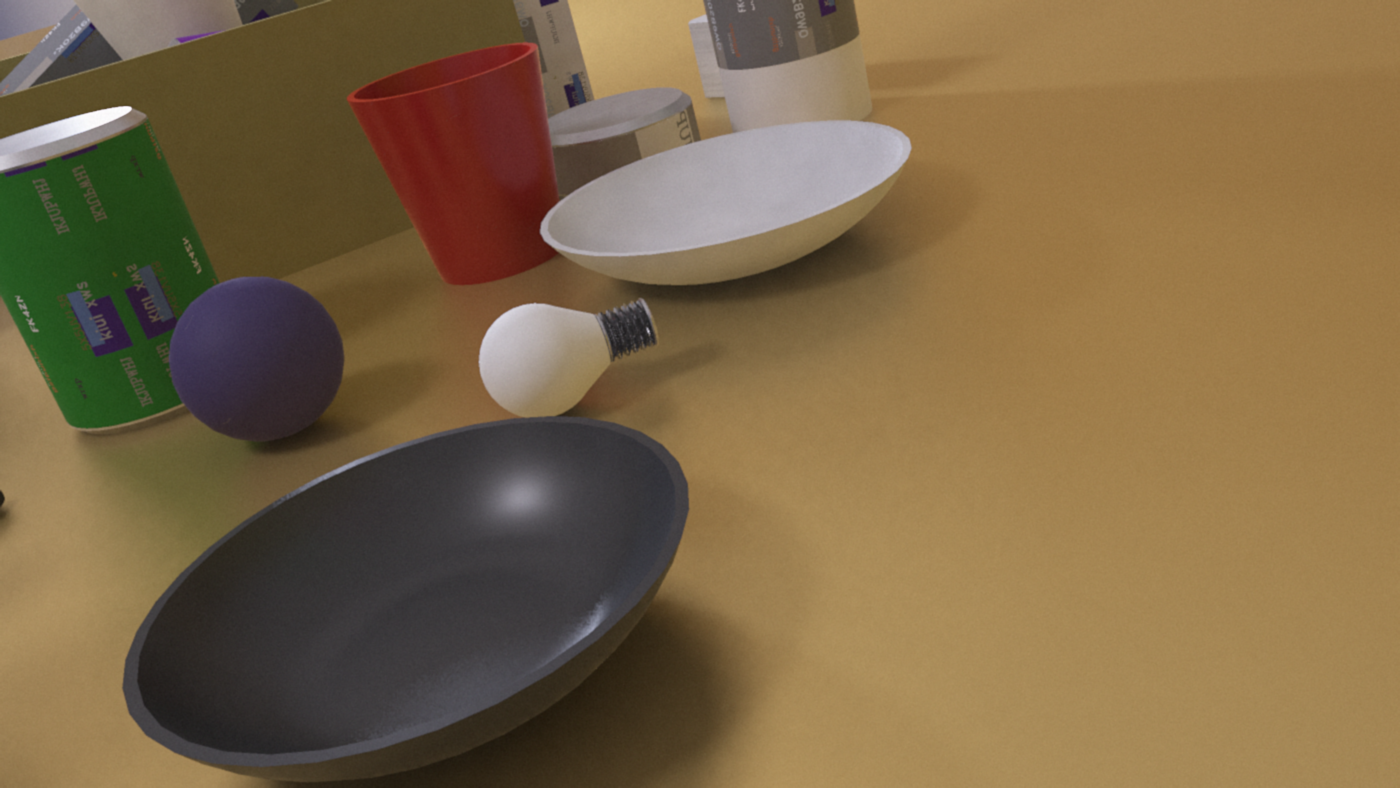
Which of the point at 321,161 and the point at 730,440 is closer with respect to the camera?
the point at 730,440

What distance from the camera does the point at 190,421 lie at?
45.7 cm

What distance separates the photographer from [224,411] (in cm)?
39.2

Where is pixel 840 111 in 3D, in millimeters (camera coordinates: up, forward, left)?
(145, 612, -72)

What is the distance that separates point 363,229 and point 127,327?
0.643 ft

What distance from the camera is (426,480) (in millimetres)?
319

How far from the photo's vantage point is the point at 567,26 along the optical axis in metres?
0.680

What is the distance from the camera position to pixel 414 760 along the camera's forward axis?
0.218 meters

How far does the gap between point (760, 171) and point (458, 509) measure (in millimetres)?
267

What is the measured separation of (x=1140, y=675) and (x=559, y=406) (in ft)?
0.660

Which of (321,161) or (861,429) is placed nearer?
(861,429)

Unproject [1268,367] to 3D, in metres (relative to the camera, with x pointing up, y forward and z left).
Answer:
(0.007, 0.308, -0.146)

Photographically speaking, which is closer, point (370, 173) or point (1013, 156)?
point (1013, 156)

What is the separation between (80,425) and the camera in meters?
0.463

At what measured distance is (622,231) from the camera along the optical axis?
0.511 m

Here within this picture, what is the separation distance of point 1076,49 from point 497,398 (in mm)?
429

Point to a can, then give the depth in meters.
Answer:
[618, 133], 0.583 meters

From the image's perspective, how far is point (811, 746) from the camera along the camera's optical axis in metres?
0.225
